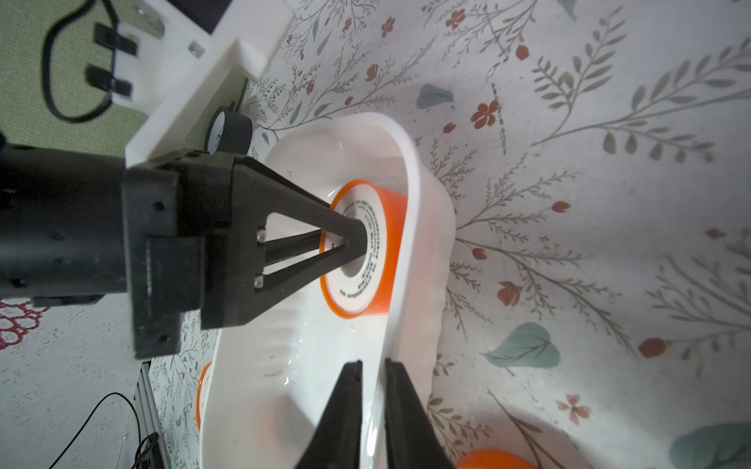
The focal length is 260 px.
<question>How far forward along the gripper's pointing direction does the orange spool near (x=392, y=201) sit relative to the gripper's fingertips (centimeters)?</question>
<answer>7.3</answer>
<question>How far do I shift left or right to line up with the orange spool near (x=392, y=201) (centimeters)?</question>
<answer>right 1.0</answer>
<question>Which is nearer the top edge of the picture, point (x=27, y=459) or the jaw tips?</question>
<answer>the jaw tips</answer>
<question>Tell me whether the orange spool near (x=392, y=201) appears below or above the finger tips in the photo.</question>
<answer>above</answer>
